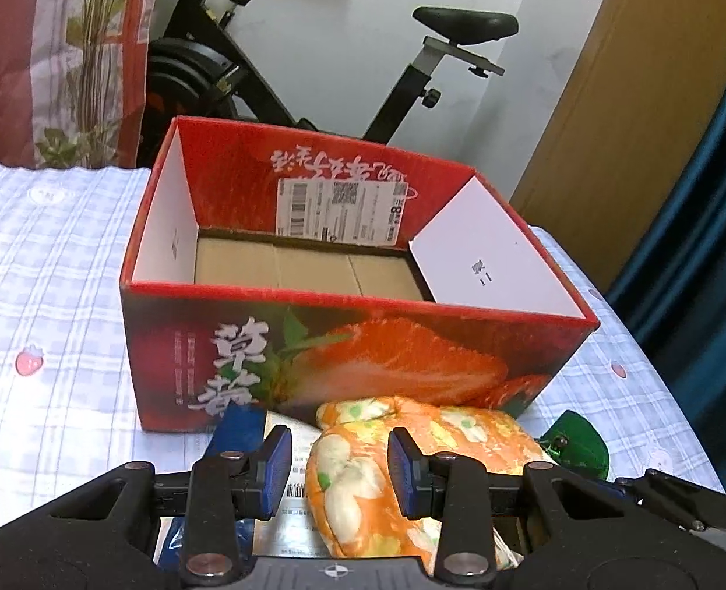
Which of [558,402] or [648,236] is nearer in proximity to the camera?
[558,402]

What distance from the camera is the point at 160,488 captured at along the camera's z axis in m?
0.083

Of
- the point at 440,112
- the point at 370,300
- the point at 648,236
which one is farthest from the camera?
the point at 440,112

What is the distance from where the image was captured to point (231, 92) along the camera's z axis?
977mm

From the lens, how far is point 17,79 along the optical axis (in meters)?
0.447

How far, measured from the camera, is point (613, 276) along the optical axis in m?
0.881

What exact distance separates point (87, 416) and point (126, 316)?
119 millimetres

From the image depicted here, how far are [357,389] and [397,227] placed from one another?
24.2 centimetres

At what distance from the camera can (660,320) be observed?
2.622ft

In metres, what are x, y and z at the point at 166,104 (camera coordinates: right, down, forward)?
(-0.501, -0.509, 0.978)

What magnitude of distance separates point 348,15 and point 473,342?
3.966 feet

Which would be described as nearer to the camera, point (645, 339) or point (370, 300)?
point (370, 300)

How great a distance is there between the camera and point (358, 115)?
1294mm

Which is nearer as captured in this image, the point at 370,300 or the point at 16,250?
the point at 370,300

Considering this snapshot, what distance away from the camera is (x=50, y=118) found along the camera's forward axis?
579mm

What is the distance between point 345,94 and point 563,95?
0.732 metres

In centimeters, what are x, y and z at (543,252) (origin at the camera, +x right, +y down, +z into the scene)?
(15.3, -3.8, 34.7)

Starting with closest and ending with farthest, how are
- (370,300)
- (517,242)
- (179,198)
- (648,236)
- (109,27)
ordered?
(370,300) < (179,198) < (517,242) < (109,27) < (648,236)

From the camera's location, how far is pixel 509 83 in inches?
42.67

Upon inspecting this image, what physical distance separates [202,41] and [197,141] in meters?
0.783

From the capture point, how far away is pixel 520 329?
26.2 centimetres

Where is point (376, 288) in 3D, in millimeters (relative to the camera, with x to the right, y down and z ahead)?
(14, -7, 440)

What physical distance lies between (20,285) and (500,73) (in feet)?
3.440
